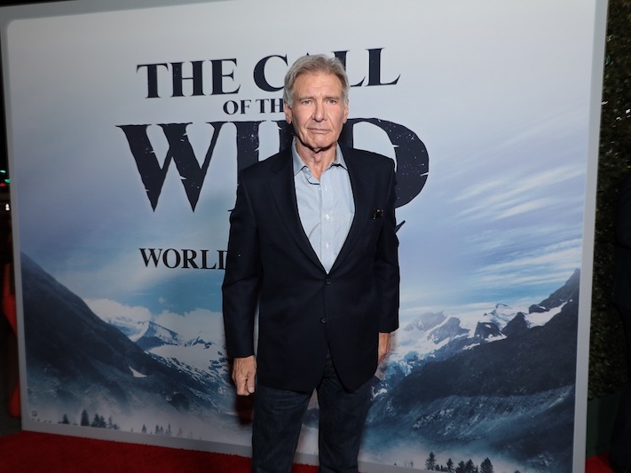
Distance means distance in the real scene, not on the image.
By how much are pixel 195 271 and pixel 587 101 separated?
2.10 meters

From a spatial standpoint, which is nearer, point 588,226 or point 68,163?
point 588,226

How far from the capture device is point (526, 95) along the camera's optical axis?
263 centimetres

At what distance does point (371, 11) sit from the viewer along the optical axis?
2.73 metres

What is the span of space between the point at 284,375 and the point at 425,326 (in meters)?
1.06

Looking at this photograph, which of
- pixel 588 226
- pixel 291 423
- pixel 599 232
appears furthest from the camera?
pixel 599 232

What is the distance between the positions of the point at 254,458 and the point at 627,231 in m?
1.97

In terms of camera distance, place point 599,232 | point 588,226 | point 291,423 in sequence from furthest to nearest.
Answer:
1. point 599,232
2. point 588,226
3. point 291,423

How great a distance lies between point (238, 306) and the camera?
2.05 metres

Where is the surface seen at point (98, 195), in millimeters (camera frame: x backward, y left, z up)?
(-3214, 1229, 232)

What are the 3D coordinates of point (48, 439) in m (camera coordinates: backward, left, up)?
(-3.38, 1.59, -1.21)

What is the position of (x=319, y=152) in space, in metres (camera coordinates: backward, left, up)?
(-2.03, -0.01, 0.30)

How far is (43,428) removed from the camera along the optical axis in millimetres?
3464

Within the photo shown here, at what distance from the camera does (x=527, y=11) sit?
2581 mm

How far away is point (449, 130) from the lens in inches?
107

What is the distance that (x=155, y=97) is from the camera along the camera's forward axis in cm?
306

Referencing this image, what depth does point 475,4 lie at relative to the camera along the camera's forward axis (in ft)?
8.63

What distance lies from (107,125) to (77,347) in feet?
4.33

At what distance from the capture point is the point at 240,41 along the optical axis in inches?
114

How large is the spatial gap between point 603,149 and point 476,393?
1.44m

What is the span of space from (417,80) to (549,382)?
1586 mm

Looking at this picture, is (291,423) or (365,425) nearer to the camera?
(291,423)

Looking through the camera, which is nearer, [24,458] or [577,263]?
[577,263]
